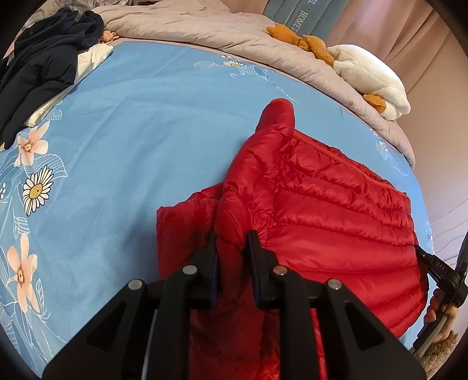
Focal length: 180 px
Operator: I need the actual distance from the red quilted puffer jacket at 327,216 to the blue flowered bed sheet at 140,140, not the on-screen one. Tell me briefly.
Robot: It comes to 22.6 centimetres.
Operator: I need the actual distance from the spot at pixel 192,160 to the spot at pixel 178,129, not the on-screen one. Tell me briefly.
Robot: It comes to 5.5 centimetres.
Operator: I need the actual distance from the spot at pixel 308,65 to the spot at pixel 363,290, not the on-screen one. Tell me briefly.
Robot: It comes to 59.6 centimetres.
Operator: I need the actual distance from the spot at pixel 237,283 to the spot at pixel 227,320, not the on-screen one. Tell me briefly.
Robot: It comes to 2.5 centimetres.
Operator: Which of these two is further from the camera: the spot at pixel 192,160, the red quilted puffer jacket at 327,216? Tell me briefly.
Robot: That's the spot at pixel 192,160.
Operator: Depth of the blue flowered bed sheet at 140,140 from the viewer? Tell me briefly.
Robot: Its depth is about 19.5 centimetres.
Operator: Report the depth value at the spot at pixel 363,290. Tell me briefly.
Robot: 12.3 centimetres, roughly.
